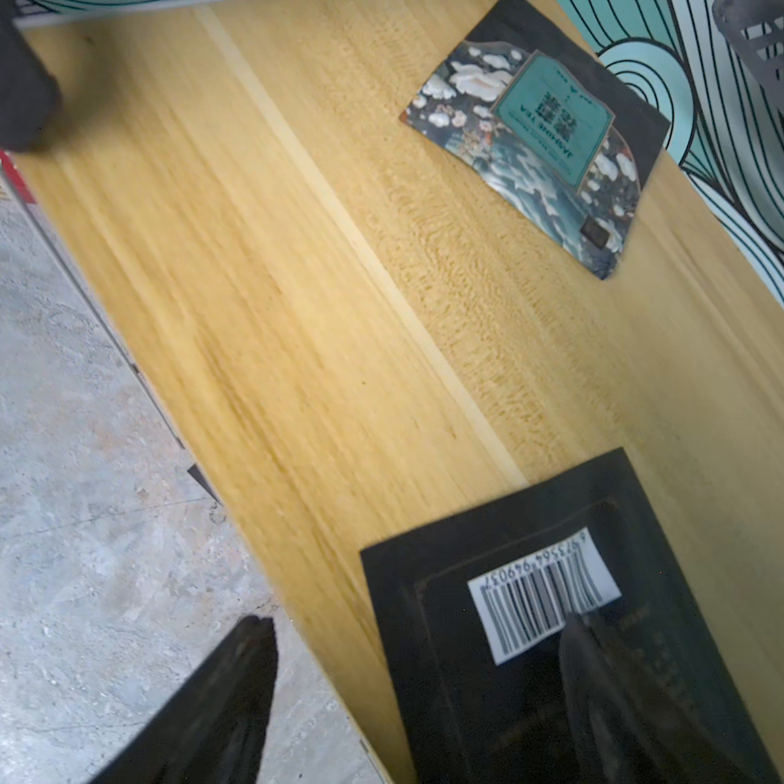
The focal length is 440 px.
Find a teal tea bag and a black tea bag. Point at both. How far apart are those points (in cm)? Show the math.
Teal tea bag: at (537, 135), depth ≈ 14.7 cm
Black tea bag: at (455, 612), depth ≈ 9.3 cm
Difference across the image ≈ 12.7 cm
Depth difference = 14.7 - 9.3 = 5.4 cm
Distance = √(difference across the image² + depth difference²) = √(12.7² + 5.4²) = 13.8 cm
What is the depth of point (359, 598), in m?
0.088
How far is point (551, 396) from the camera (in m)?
0.121
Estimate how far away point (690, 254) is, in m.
0.159
